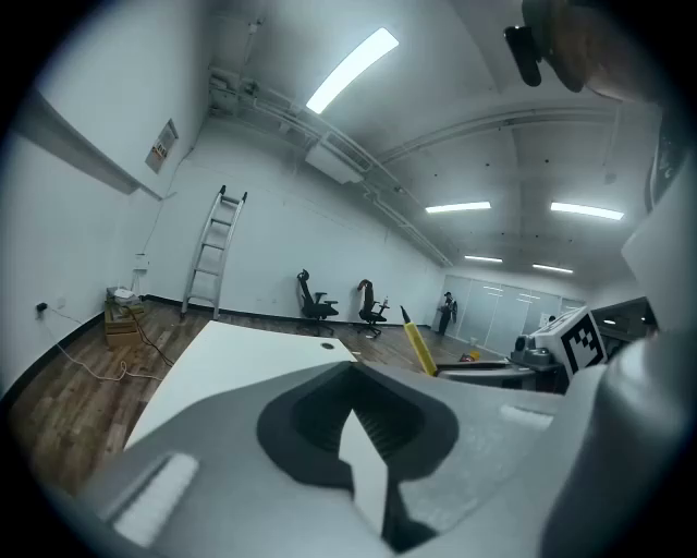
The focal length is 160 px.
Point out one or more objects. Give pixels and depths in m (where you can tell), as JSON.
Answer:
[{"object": "utility knife", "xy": [416, 342]}, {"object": "ladder", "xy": [212, 252], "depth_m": 2.060}]

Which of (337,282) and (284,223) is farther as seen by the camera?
(337,282)

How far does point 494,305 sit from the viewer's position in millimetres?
3983

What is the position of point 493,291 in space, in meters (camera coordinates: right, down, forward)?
(4.436, 0.387, 4.125)

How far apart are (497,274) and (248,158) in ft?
22.755

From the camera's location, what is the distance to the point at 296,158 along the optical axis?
262.6 cm

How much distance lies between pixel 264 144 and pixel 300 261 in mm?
2273

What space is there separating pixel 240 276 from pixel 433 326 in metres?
5.918

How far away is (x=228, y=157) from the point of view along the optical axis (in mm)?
1972

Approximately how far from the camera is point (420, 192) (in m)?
3.277

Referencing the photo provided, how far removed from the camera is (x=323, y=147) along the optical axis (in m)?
2.183

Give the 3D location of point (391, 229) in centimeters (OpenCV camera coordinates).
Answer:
(108.1, -130.2, 413.5)

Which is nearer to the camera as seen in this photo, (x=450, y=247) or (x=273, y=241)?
(x=273, y=241)

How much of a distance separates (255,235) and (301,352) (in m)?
2.470

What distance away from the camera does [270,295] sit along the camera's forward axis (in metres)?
2.683

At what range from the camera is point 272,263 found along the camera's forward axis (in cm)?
264.8

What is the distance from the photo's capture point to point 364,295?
3780 mm

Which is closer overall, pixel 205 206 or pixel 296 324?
pixel 205 206
